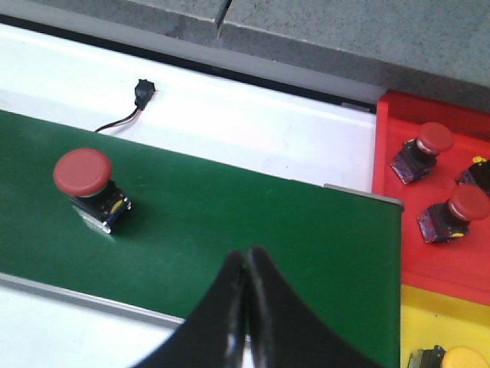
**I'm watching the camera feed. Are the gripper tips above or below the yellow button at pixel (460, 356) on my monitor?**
The gripper tips appear above the yellow button at pixel (460, 356) in the image.

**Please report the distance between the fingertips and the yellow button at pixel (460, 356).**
I estimate 10.1 inches.

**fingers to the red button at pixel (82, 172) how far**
Looks like 7.5 inches.

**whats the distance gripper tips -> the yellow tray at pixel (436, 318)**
Looks like 13.2 inches.

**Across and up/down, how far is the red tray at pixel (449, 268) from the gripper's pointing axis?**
To line the gripper up with the red tray at pixel (449, 268) in its own frame, it should move 8.6 inches right and 6.4 inches down.

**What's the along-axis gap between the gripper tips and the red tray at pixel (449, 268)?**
Around 9.4 inches to go.

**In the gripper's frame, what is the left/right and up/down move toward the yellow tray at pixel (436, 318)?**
Aligning the claw with the yellow tray at pixel (436, 318) in the gripper frame takes 7.5 inches right and 7.6 inches down.

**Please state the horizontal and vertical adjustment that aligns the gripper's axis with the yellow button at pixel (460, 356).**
Move the gripper 6.4 inches right and 6.2 inches down.

